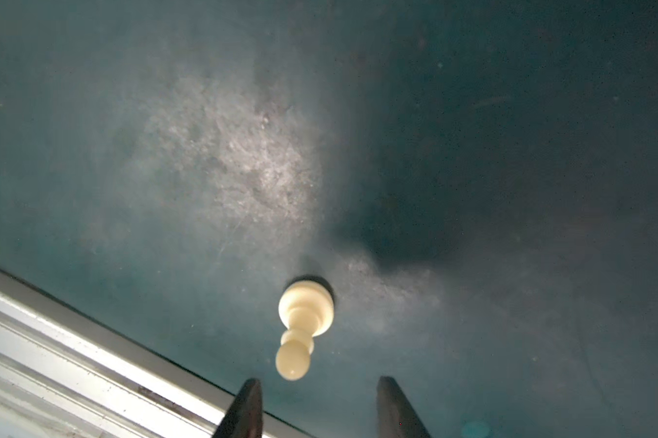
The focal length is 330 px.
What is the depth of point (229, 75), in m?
0.107
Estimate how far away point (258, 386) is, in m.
0.091
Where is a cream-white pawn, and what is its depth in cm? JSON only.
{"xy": [305, 309], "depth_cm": 12.4}
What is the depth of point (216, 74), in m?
0.107
